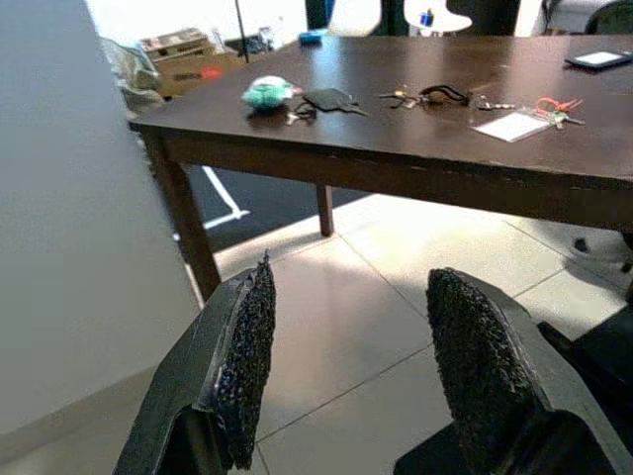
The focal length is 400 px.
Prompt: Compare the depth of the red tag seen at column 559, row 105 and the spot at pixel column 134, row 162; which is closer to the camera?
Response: The red tag seen at column 559, row 105.

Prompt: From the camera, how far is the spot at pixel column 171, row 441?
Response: 6 centimetres.

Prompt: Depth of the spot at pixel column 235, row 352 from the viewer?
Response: 8 centimetres.

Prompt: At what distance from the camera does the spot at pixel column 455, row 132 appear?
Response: 50 centimetres.

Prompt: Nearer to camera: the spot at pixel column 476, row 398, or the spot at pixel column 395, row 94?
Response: The spot at pixel column 476, row 398.

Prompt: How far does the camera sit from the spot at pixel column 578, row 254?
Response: 114 centimetres.

